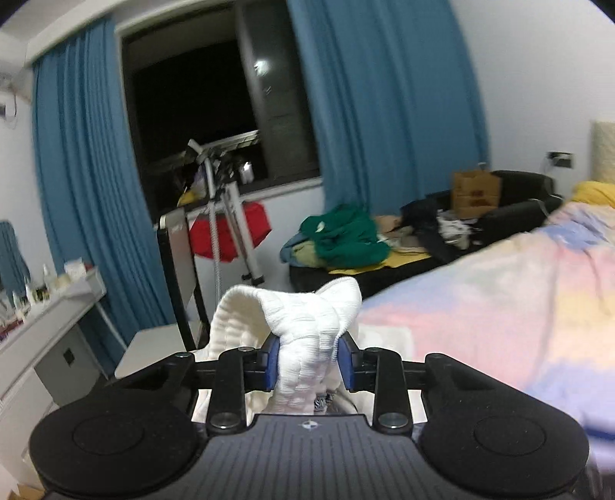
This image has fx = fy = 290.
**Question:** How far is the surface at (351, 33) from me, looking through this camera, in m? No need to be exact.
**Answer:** 1.40 m

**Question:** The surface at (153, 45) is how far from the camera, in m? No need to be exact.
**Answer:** 1.41 m

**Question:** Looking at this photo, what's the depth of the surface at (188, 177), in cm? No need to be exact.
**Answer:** 199 cm

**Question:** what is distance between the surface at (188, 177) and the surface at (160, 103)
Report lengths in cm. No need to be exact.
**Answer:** 63 cm

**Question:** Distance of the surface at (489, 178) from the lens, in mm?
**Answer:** 1575 mm

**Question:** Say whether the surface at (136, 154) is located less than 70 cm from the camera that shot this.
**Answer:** no

